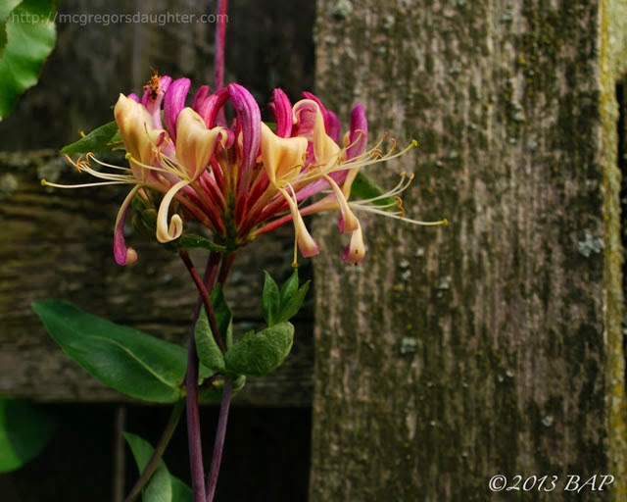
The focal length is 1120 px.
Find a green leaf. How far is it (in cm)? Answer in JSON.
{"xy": [117, 353], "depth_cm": 25.3}
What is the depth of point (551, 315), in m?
0.267
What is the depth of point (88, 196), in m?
0.327
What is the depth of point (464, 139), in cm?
27.7
